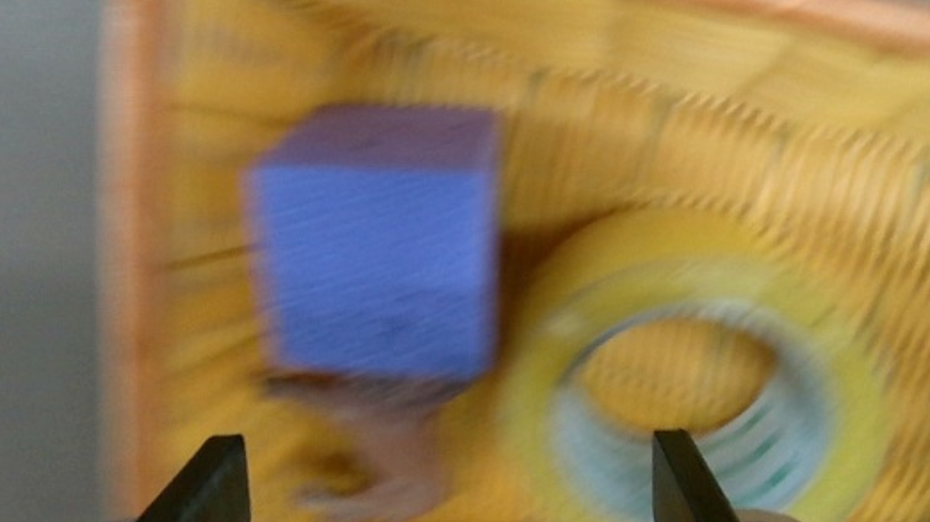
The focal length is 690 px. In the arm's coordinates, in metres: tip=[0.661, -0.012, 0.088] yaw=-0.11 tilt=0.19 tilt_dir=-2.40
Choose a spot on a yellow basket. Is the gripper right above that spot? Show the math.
Yellow basket: pixel (882, 134)
Going straight down, the gripper lands at: (489, 316)
Offset right in the picture ≈ 0.119 m
Offset up in the picture ≈ 0.062 m
Picture right, in the arm's axes = (cos(yaw), sin(yaw)) = (cos(-0.11), sin(-0.11)) = (0.994, -0.110)
Picture up, in the arm's axes = (-sin(yaw), cos(yaw)) = (0.110, 0.994)
Move = offset right · picture right + offset up · picture up = 0.119 · (0.994, -0.110) + 0.062 · (0.110, 0.994) = (0.125, 0.049) m
New position = tip + move = (0.661, -0.012) + (0.125, 0.049) = (0.786, 0.037) m
Distance to move = √(0.125² + 0.049²) = 0.134 m
Lined up (within 0.02 m)? 0.134 ≥ 0.02, so no
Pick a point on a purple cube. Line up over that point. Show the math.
Purple cube: pixel (373, 198)
Going straight down, the gripper lands at: (489, 316)
Offset right in the picture ≈ -0.021 m
Offset up in the picture ≈ 0.054 m
Picture right, in the arm's axes = (cos(yaw), sin(yaw)) = (cos(-0.11), sin(-0.11)) = (0.994, -0.110)
Picture up, in the arm's axes = (-sin(yaw), cos(yaw)) = (0.110, 0.994)
Move = offset right · picture right + offset up · picture up = -0.021 · (0.994, -0.110) + 0.054 · (0.110, 0.994) = (-0.015, 0.056) m
New position = tip + move = (0.661, -0.012) + (-0.015, 0.056) = (0.646, 0.044) m
Distance to move = √((-0.015)² + 0.056²) = 0.058 m
Lined up before the move (within 0.02 m)? 0.058 ≥ 0.02, so no
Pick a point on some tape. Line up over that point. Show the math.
Tape: pixel (800, 455)
Going straight down, the gripper lands at: (489, 316)
Offset right in the picture ≈ 0.097 m
Offset up in the picture ≈ -0.032 m
Picture right, in the arm's axes = (cos(yaw), sin(yaw)) = (cos(-0.11), sin(-0.11)) = (0.994, -0.110)
Picture up, in the arm's axes = (-sin(yaw), cos(yaw)) = (0.110, 0.994)
Move = offset right · picture right + offset up · picture up = 0.097 · (0.994, -0.110) + (-0.032) · (0.110, 0.994) = (0.093, -0.042) m
New position = tip + move = (0.661, -0.012) + (0.093, -0.042) = (0.754, -0.054) m
Distance to move = √(0.093² + (-0.042)²) = 0.102 m
Lined up before the move (within 0.02 m)? 0.102 ≥ 0.02, so no
